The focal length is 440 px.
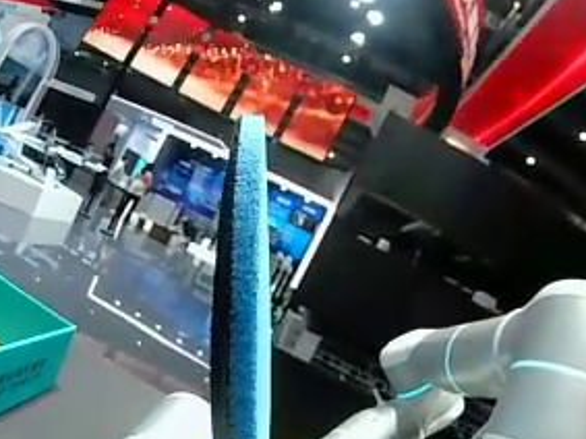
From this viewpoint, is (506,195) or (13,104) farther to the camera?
(13,104)

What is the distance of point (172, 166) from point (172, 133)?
1.689 feet

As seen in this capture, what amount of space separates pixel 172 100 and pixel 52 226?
115.62 inches

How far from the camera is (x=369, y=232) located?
2713mm

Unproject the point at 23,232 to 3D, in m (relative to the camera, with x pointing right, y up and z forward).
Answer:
(-2.765, -0.044, 3.930)

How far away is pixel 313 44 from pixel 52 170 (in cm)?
429.7

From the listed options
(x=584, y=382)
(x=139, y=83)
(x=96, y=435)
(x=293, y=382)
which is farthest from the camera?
(x=139, y=83)

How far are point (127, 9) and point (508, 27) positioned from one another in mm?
5718

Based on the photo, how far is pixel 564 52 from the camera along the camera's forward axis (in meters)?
3.44

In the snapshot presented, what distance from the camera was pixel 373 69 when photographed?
6.58 meters

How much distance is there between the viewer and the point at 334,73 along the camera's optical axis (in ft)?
22.76

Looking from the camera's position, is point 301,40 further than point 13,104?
Yes

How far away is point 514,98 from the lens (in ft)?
14.99

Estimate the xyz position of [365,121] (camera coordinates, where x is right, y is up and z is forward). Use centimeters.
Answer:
(114.5, 158.3, 681.9)

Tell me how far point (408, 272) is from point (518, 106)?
340.0cm

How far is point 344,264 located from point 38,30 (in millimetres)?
4771

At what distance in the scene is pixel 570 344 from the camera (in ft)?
0.98

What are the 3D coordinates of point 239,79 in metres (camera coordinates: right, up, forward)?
(-0.828, 2.245, 6.721)

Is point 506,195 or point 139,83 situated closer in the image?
point 506,195

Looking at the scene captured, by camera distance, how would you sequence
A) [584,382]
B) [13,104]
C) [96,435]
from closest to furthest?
[584,382], [96,435], [13,104]

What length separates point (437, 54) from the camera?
5.56 meters

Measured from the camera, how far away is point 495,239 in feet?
7.45

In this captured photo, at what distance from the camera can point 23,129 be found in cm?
457.4
